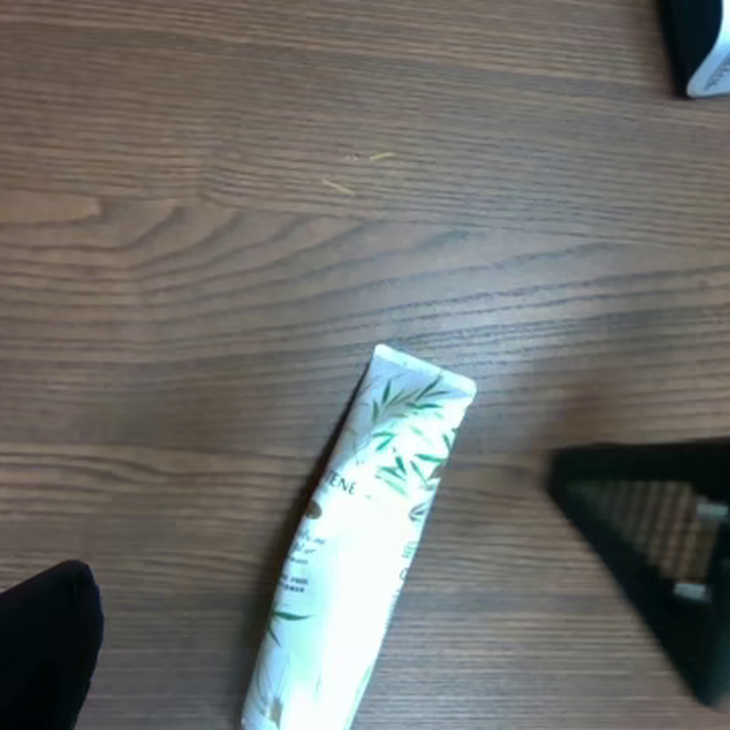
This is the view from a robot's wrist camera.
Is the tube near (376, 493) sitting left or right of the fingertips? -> Left
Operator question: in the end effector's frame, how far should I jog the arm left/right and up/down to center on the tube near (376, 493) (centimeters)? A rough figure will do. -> Left by 3 centimeters, down by 11 centimeters
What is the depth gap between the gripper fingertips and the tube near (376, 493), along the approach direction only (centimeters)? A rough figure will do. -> 17 centimeters
